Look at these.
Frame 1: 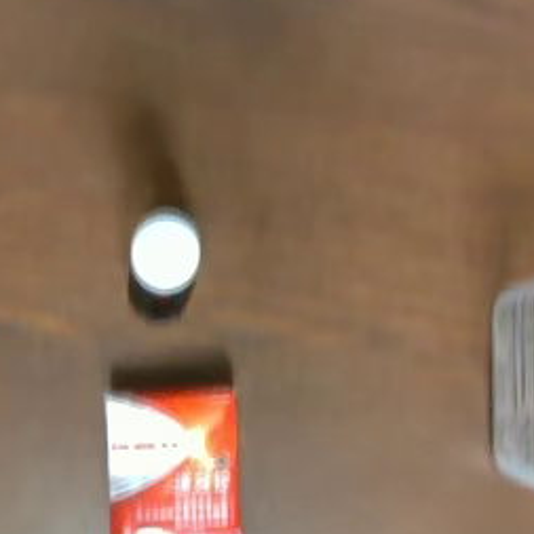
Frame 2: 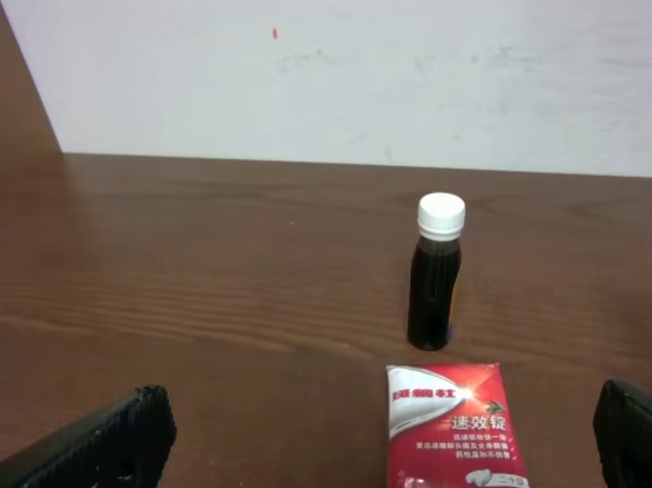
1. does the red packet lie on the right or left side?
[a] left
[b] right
[b]
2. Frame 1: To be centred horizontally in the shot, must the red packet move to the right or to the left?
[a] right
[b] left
[a]
